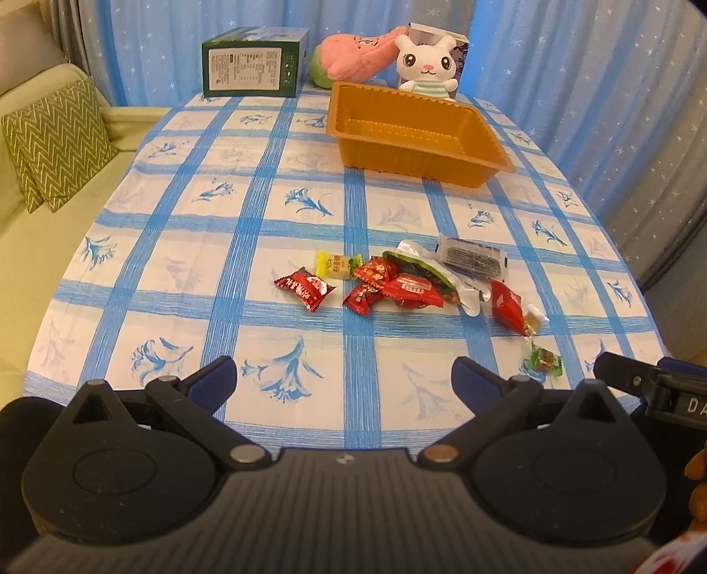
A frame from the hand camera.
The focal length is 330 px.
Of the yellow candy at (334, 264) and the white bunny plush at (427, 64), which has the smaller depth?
The yellow candy.
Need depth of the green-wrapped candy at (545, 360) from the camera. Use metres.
0.274 m.
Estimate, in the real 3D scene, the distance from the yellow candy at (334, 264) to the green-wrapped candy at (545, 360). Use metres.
0.233 m.
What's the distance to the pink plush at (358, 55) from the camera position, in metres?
0.596 m.
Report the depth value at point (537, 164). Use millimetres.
571 mm.
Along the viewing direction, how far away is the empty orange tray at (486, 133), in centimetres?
47.7 cm.
